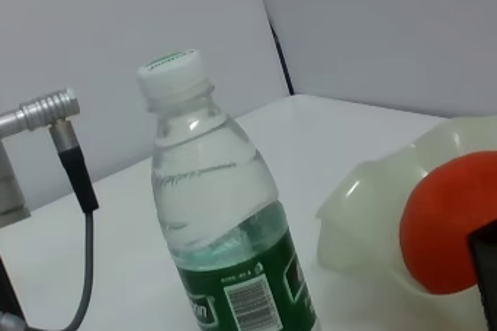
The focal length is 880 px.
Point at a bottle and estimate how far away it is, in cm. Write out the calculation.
Pixel: (217, 198)
Edge pixels: (168, 246), (283, 208)
Span in pixels = sqrt((283 - 168)^2 + (246 - 208)^2) = 121 px
Real span ≈ 5.8 cm
Depth = focal length * real span / span in pixels = 880 * 5.8 / 121 = 42.2 cm
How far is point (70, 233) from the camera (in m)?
0.785
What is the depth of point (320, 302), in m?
0.524
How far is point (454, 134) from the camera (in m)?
0.552
